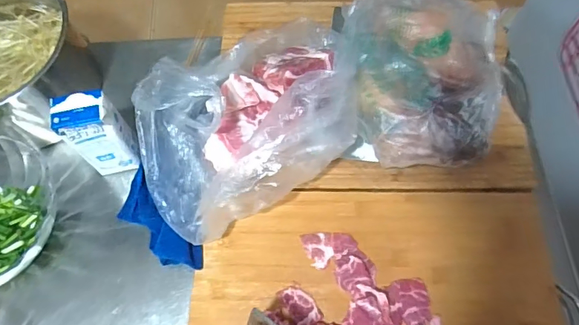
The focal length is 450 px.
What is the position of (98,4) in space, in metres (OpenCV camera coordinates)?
(-0.886, -0.731, 2.064)

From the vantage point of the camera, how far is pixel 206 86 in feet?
1.551

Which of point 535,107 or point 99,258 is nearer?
point 99,258

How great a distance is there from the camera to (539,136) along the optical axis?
140.1 cm

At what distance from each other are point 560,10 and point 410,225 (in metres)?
1.234

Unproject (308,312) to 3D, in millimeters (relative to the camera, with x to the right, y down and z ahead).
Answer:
(20, 159, 472)

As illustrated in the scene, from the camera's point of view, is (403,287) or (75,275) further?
(75,275)

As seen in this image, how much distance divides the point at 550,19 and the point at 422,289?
1.319 meters

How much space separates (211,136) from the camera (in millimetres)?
532

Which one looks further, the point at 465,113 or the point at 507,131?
the point at 507,131

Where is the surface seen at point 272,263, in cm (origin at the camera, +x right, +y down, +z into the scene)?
(-1.9, 11.5, 50.7)

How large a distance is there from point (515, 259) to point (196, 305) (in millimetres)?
354

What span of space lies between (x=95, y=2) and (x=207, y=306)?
6.502 ft

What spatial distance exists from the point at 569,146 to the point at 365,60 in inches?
39.75

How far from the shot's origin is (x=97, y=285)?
1.749 feet

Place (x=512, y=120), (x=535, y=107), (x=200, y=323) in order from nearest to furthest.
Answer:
(x=200, y=323) < (x=512, y=120) < (x=535, y=107)

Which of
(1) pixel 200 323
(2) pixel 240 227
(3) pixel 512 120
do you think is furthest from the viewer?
(3) pixel 512 120

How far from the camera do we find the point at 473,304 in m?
0.476

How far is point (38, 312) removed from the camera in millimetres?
518

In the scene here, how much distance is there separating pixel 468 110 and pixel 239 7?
1.260ft

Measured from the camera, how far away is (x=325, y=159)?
1.628ft

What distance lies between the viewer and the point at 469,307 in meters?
0.476

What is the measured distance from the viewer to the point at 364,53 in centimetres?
53.0
